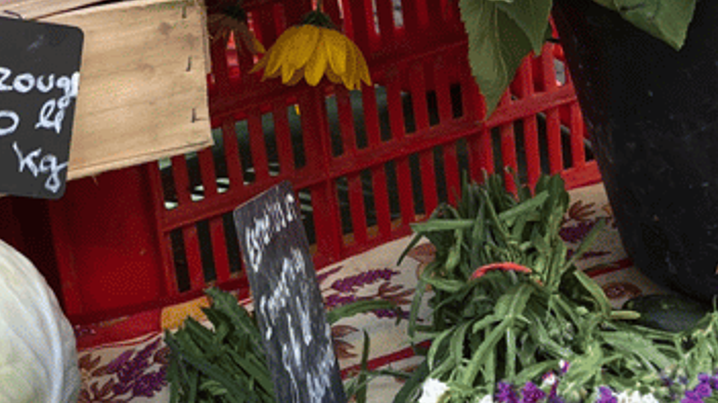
Input: The red plastic crate located at (318,144) — depth? Answer in a sentence.
Output: The camera sees the red plastic crate located at (318,144) at a depth of 1.56 m.
Input: please estimate depth for the surface at (168,35)
Answer in a sentence.
Output: The z-distance from the camera to the surface at (168,35) is 1.35 m.
Input: I need the actual distance from the red plastic crate located at (318,144) to the surface at (168,35), not the on-screen one. Answer in a sentence.
Output: The direct distance between the red plastic crate located at (318,144) and the surface at (168,35) works out to 0.25 m.
Input: Estimate the camera's range to the surface at (684,95). Answer in a sentence.
Output: From where the picture was taken, the surface at (684,95) is about 1.26 m away.
